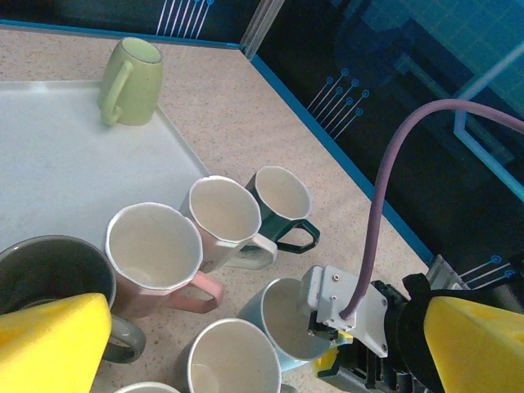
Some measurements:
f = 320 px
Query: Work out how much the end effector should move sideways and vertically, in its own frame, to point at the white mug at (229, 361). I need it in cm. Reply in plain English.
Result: The alignment correction needed for the white mug at (229, 361) in the gripper frame is 3.5 centimeters left and 20.6 centimeters down.
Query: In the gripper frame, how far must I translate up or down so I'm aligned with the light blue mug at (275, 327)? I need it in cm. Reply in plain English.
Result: Target offset 20.8 centimeters down.
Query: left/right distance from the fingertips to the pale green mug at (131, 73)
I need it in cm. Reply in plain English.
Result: Just about 18.2 centimeters left.
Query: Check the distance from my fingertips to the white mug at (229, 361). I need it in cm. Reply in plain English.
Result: Distance is 24.7 centimeters.
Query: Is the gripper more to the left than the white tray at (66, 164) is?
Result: no
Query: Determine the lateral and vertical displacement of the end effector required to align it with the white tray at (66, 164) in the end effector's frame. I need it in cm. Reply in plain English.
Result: Move the gripper 24.9 centimeters left and 7.0 centimeters down.
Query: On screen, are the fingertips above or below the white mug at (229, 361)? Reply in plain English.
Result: The fingertips appear above the white mug at (229, 361) in the image.
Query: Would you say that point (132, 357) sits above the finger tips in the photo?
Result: No.
